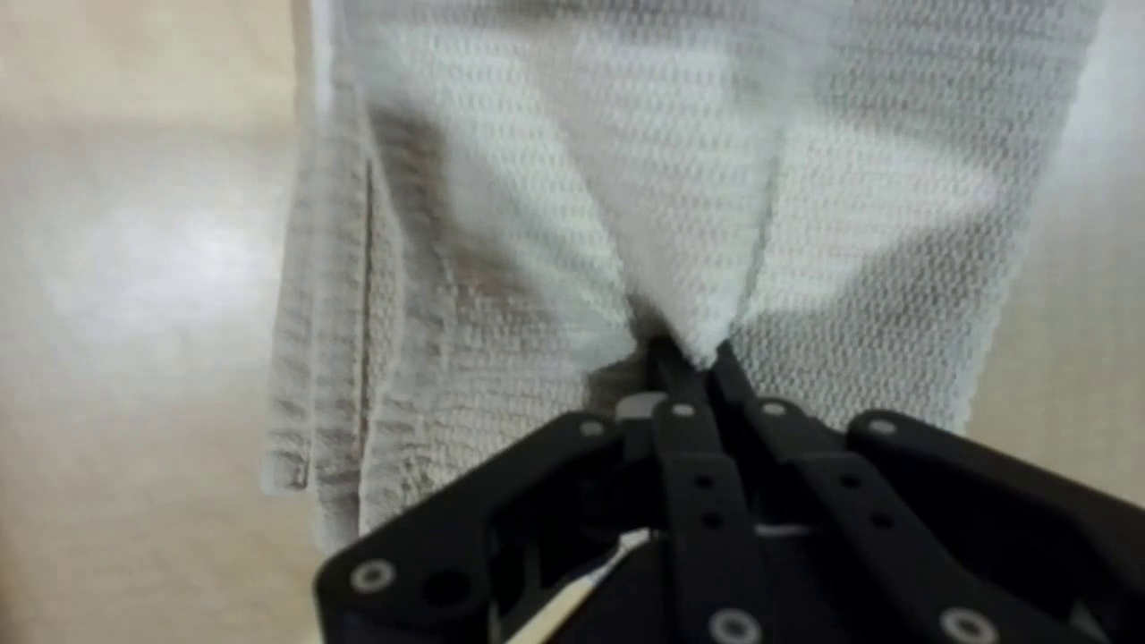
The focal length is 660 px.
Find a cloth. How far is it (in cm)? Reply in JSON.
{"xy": [670, 178], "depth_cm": 14.2}
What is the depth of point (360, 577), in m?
0.085
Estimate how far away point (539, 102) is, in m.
0.143
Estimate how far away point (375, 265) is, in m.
0.157
